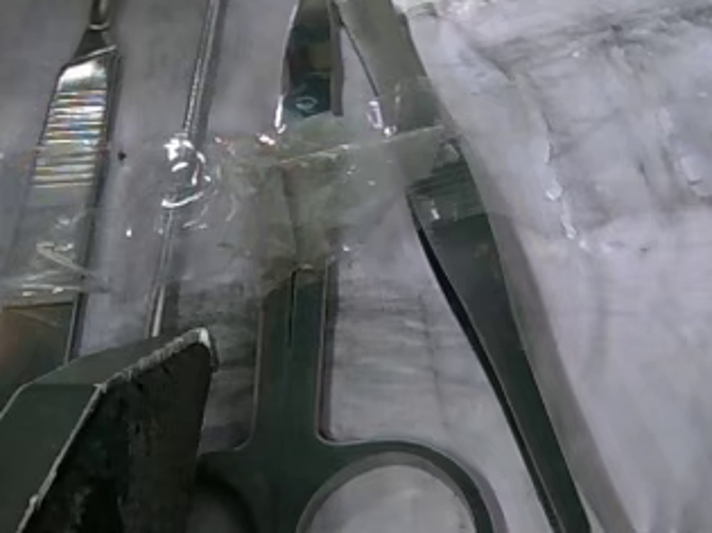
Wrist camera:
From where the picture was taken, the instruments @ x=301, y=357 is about 11.0 cm away.
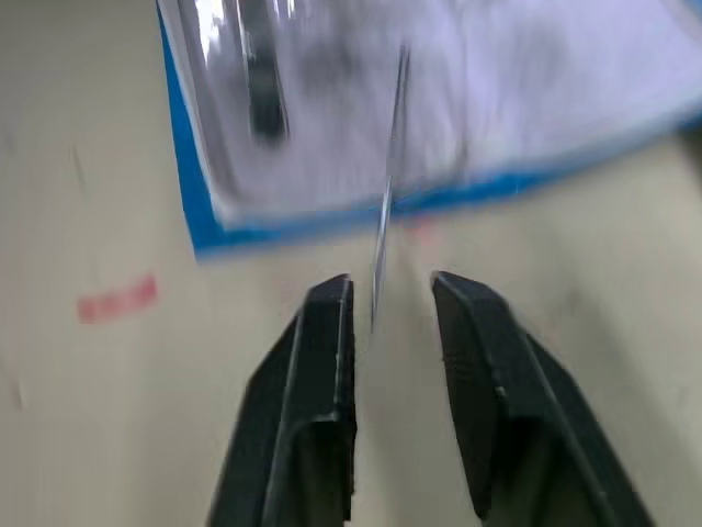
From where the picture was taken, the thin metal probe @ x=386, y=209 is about 12.4 cm away.
